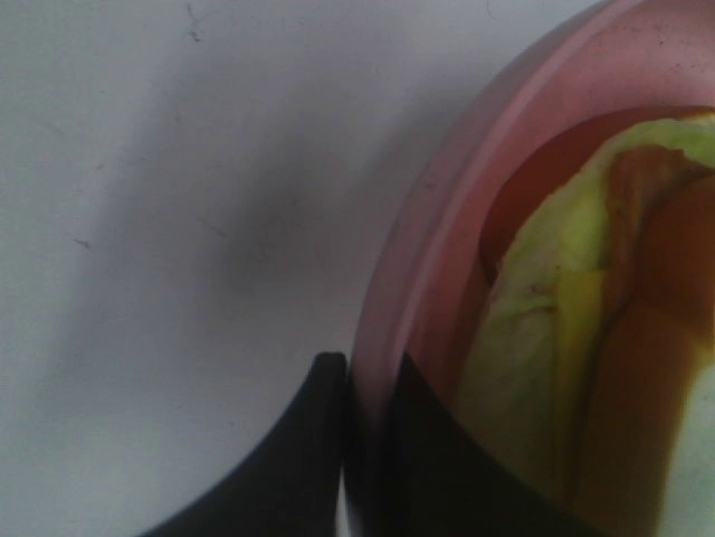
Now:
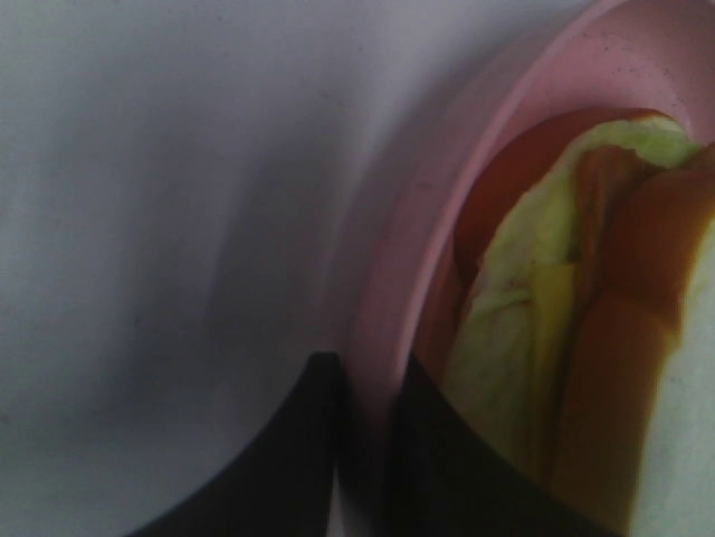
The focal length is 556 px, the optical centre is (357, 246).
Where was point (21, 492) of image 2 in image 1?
[213, 285]
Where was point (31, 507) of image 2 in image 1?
[217, 295]
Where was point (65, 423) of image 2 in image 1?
[242, 253]
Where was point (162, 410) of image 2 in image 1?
[291, 262]
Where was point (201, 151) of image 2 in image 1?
[339, 116]
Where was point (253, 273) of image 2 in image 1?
[354, 195]
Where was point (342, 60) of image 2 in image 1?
[428, 78]
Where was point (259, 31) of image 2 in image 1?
[383, 52]
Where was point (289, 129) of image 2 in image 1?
[390, 113]
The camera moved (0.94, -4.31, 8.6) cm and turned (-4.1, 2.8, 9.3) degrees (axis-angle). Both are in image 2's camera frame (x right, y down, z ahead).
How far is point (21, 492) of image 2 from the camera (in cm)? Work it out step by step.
Match in image 1: (213, 285)
Lens distortion: small
Without the rotation = (213, 285) rotated by (4.1, -2.8, -9.3) degrees = (189, 271)
Shift in y = 271 − 492 = -221 px
Pixels from centre = 271 − 246 = 25 px
Depth = (focal length × move down − pixels from centre × move ahead) / shift = (556 × (-4.31) − 25 × 8.6) / (-221) = (-2396.36 − 215) / (-221) = -2611.36 / (-221) = 11.8 cm
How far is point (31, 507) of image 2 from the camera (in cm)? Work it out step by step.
Match in image 1: (217, 295)
Lens distortion: small
Without the rotation = (217, 295) rotated by (4.1, -2.8, -9.3) degrees = (195, 280)
Shift in y = 280 − 507 = -227 px
Pixels from centre = 280 − 246 = 34 px
Depth = (focal length × move down − pixels from centre × move ahead) / shift = (556 × (-4.31) − 34 × 8.6) / (-227) = (-2396.36 − 292.4) / (-227) = -2688.76 / (-227) = 11.8 cm
